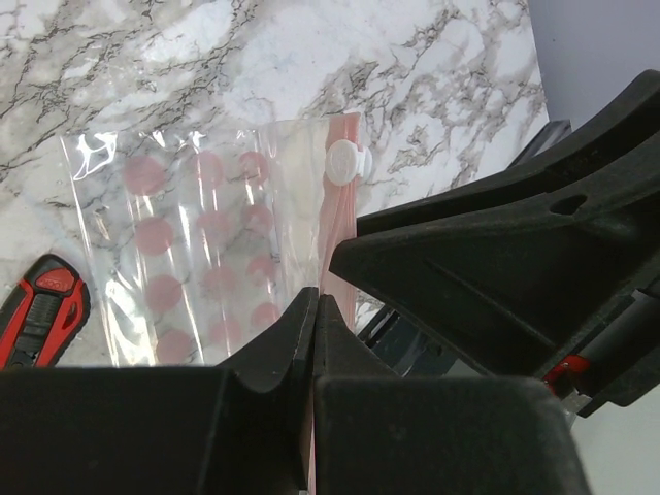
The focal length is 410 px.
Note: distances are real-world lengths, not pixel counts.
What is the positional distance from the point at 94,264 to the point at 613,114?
0.894 ft

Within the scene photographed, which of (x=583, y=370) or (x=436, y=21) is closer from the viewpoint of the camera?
(x=583, y=370)

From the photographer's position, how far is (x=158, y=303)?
0.28 meters

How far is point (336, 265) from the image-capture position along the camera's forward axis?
149 mm

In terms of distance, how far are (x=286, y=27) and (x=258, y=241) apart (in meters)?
0.17

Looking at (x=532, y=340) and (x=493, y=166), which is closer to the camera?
(x=532, y=340)

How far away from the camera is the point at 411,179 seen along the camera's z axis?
423mm

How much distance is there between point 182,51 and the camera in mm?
264

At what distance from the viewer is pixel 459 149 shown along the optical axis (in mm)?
468

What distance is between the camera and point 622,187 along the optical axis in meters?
0.10

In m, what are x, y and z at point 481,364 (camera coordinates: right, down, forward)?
(0.052, 0.039, 0.141)

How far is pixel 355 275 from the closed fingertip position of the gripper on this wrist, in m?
0.02

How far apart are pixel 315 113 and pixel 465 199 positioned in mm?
221

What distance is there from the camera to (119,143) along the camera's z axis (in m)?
0.25

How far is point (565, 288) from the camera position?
0.404 ft

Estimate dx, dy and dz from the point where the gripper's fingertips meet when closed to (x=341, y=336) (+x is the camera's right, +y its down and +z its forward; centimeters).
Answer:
(0.9, 0.2, -5.1)

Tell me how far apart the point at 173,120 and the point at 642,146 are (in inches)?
10.01

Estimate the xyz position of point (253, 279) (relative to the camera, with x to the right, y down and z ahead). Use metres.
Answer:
(-0.063, 0.022, 0.321)

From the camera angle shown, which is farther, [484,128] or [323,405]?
[484,128]

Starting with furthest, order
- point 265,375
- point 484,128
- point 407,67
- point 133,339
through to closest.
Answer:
point 484,128, point 407,67, point 133,339, point 265,375

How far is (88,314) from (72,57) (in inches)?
5.83

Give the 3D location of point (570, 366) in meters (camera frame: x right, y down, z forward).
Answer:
(0.078, 0.037, 0.131)

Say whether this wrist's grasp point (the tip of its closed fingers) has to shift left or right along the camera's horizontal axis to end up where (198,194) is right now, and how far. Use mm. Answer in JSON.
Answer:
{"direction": "left", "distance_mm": 88}

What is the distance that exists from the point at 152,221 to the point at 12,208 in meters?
0.07

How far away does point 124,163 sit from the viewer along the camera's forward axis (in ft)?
0.82

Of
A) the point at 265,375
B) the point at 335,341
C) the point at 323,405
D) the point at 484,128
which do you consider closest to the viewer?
the point at 323,405

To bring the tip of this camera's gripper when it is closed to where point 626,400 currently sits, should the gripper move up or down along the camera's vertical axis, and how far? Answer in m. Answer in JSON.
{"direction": "down", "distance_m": 0.026}
